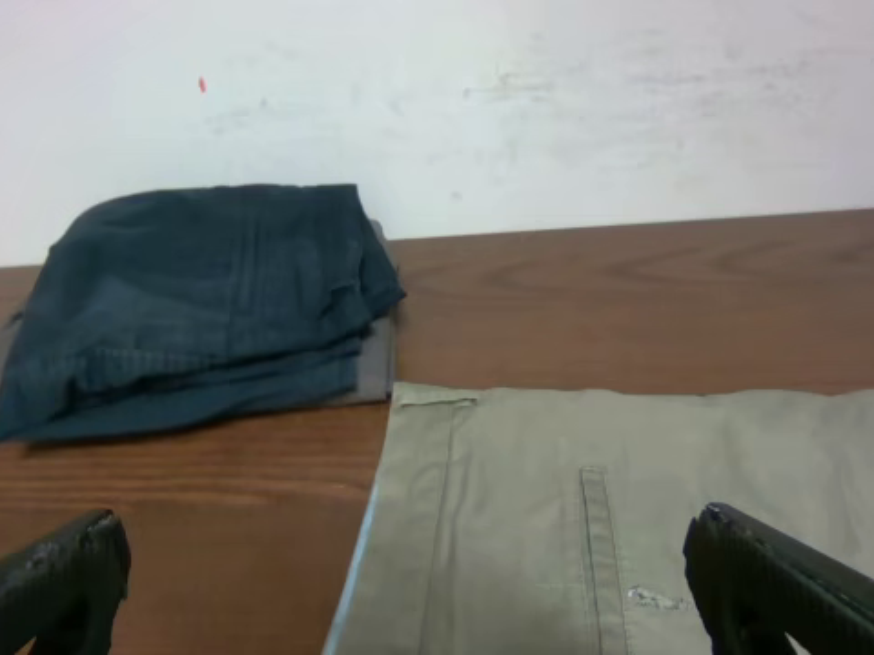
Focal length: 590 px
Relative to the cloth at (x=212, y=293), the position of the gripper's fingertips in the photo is lower.
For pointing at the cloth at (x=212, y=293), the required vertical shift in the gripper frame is down.
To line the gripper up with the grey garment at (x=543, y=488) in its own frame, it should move 7 centimeters right and 14 centimeters down.
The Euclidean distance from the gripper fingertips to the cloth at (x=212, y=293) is 36 centimeters.
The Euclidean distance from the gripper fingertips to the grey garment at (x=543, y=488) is 24 centimeters.
